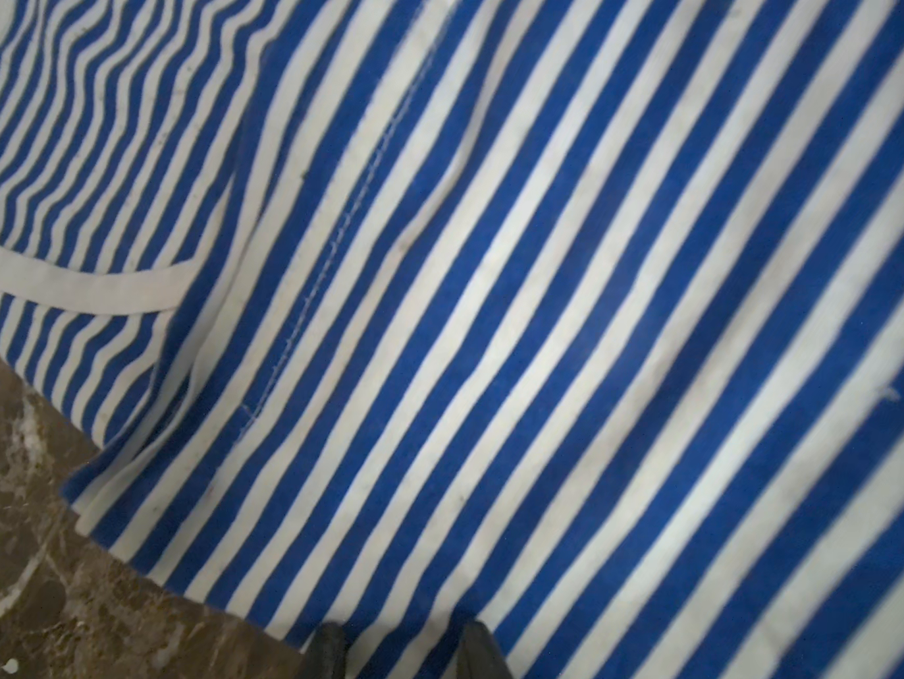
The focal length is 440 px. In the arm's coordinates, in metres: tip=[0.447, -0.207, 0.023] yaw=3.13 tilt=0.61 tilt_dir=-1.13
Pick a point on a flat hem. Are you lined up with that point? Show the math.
Flat hem: at (390, 670)
Where the gripper would land if lowered straight down: (409, 632)
Offset right in the image ~ -0.005 m
Offset up in the image ~ -0.009 m
Image right, in the arm's axes = (cos(yaw), sin(yaw)) = (cos(3.13), sin(3.13)) = (-1.000, 0.012)
Image up, in the arm's axes = (-sin(yaw), cos(yaw)) = (-0.012, -1.000)
Move = offset right * image right + offset up * image up = -0.005 * (-1.000, 0.012) + (-0.009) * (-0.012, -1.000) = (0.005, 0.009) m
Goal = tip + move = (0.447, -0.207) + (0.005, 0.009) = (0.452, -0.198) m
Length of the move = sqrt(0.005**2 + 0.009**2) = 0.010 m
Lined up (within 0.02 m)? 0.010 < 0.02, so yes
